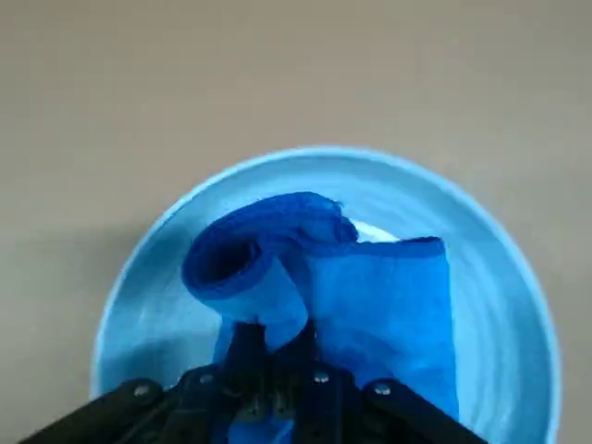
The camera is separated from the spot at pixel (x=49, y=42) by 18.4 cm.
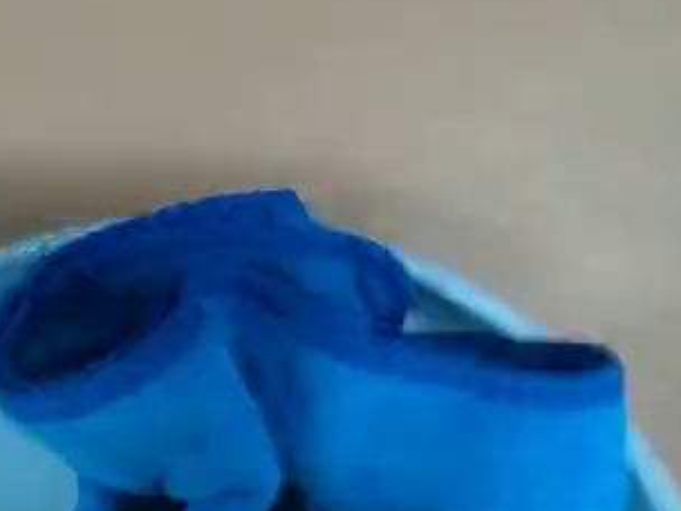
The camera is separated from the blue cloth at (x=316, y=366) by 12.8 cm.
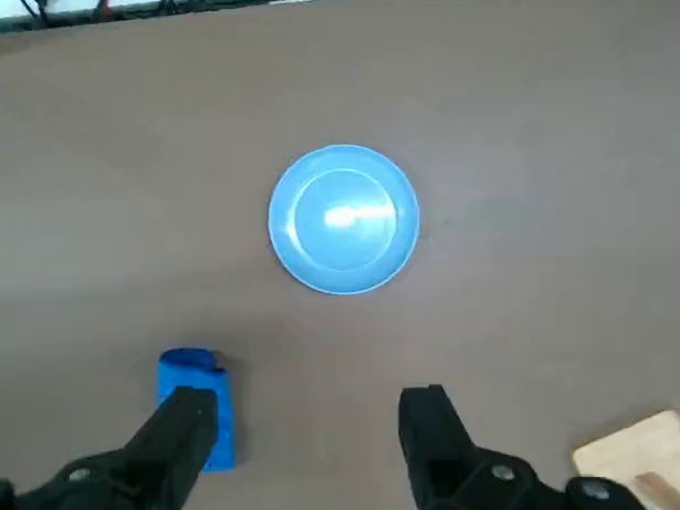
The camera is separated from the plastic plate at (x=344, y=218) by 58.2 cm.
